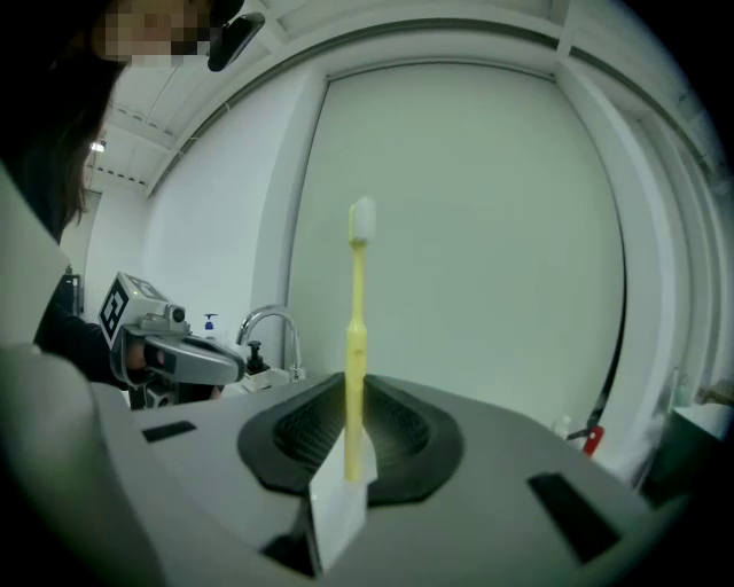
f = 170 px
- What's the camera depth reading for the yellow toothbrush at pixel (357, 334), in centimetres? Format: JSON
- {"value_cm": 9.8}
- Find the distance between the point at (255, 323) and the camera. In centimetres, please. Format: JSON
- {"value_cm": 29.9}
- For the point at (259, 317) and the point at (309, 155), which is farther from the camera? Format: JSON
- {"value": "point at (309, 155)"}
